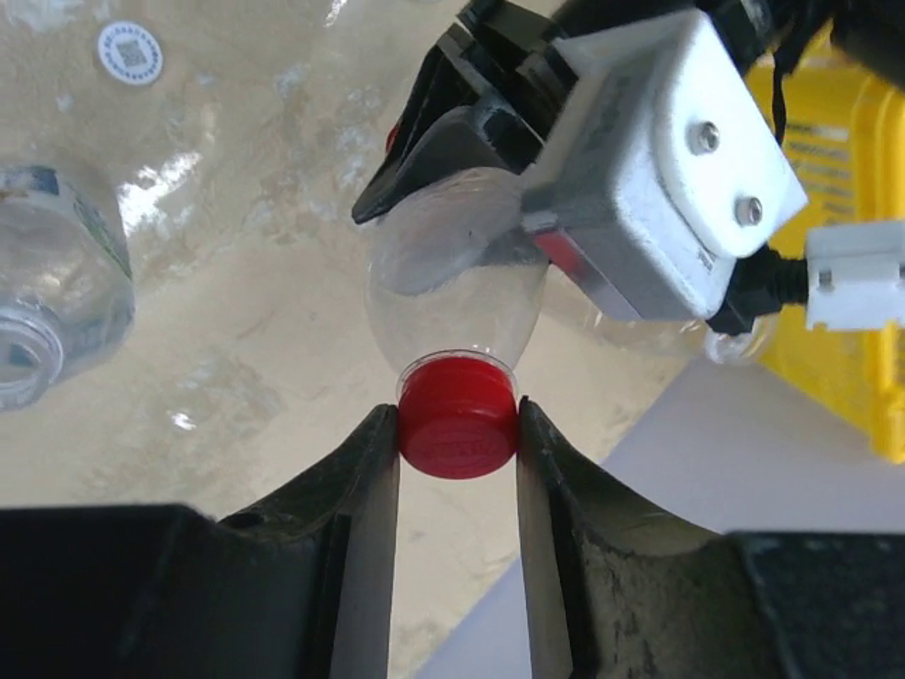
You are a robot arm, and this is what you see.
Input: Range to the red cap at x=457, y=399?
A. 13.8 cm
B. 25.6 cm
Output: A
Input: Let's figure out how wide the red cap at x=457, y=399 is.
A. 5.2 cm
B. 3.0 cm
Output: B
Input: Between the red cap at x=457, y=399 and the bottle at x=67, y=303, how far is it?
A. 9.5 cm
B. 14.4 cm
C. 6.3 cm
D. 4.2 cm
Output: B
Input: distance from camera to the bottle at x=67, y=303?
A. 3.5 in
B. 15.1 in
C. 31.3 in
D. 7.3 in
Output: D
